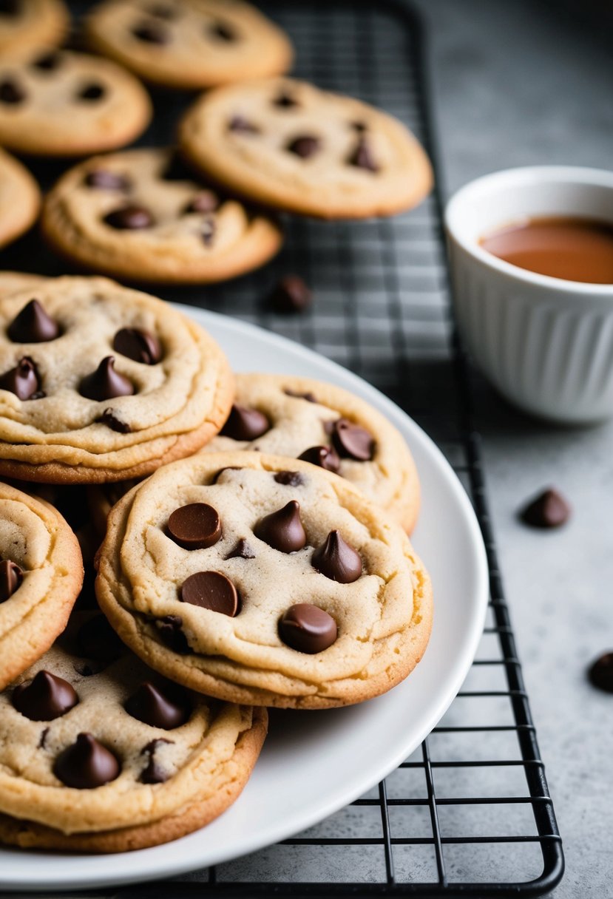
**Question:** Tell me the distance from the viewpoint to the round cookie at pixel column 262, row 582. I need it in meters.
**Answer:** 0.338

**Question:** How far is the point at column 299, row 771 away from the chocolate chip at pixel column 86, row 764? I need it in meters.
**Answer:** 0.047

**Question:** What depth would a depth sensor at the camera report for the chocolate chip at pixel column 86, row 764? I need it in meters.
**Answer:** 0.308

**Question:** I'd like the distance from the camera to the point at column 276, row 693. I need it in meters.
**Answer:** 0.320

**Question:** At what distance from the camera does the point at column 299, row 771 appear? I need it in meters.
**Answer:** 0.326

**Question:** What's the z-distance of the point at column 224, row 614 from the camera? I need it in meters.
**Answer:** 0.328

**Question:** Tell me the distance between the camera and the point at column 189, row 730. I need it in meters.
**Answer:** 0.323

